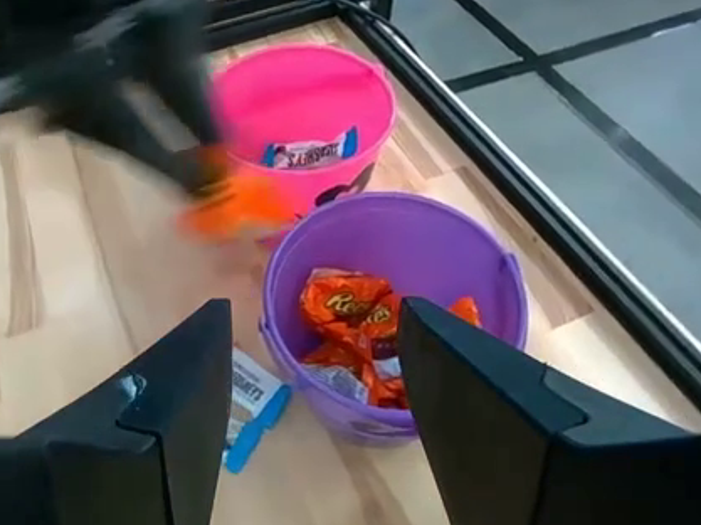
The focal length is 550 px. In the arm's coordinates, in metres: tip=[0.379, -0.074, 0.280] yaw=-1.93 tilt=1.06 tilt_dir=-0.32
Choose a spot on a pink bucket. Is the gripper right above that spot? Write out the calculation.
Pink bucket: pixel (306, 111)
Going straight down, the gripper lands: below the image
Offset right in the image ≈ 0.000 m
Offset up in the image ≈ 0.344 m
Image right, in the arm's axes = (cos(yaw), sin(yaw)) = (cos(-1.93), sin(-1.93)) = (-0.352, -0.936)
Image up, in the arm's axes = (-sin(yaw), cos(yaw)) = (0.936, -0.352)
Move = offset right × image right + offset up × image up = 0.000 × (-0.352, -0.936) + 0.344 × (0.936, -0.352) = (0.322, -0.121) m
New position = tip + move = (0.379, -0.074) + (0.322, -0.121) = (0.701, -0.195) m
Distance to move = √(0.322² + (-0.121)²) = 0.344 m
Lined up (within 0.02 m)? 0.344 ≥ 0.02, so no
